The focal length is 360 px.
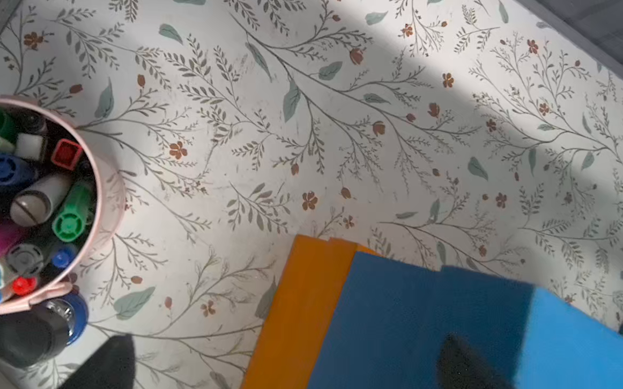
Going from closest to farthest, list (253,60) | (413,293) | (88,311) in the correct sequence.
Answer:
(413,293) → (88,311) → (253,60)

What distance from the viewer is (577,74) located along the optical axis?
493 millimetres

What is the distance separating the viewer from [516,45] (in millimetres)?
454

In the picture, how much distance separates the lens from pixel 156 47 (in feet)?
0.958

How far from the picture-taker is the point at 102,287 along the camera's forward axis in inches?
10.91

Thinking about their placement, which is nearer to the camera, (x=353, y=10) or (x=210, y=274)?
(x=210, y=274)

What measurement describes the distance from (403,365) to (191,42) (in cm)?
28.0

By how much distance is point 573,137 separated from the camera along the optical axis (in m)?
0.485

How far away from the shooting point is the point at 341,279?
0.235 m

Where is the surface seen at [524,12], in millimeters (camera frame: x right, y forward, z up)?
(269, 461, 219)

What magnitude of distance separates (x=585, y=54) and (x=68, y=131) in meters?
0.610

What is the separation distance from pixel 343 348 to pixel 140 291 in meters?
0.174

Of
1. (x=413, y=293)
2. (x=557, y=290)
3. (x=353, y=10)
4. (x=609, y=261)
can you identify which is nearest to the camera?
(x=413, y=293)

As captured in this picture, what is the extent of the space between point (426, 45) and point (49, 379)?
0.450m

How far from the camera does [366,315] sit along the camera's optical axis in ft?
0.653

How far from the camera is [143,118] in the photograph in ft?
0.947

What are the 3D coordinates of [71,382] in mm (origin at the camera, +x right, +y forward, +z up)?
(-51, 76, -36)

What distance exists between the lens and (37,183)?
0.155 meters

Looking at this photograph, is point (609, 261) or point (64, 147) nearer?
point (64, 147)

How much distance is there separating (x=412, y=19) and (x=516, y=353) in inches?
14.27

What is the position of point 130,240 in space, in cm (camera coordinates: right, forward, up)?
(-14.7, 28.5, -3.4)

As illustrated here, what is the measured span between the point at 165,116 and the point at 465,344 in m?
0.275

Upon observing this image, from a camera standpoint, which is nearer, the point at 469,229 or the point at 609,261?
the point at 469,229
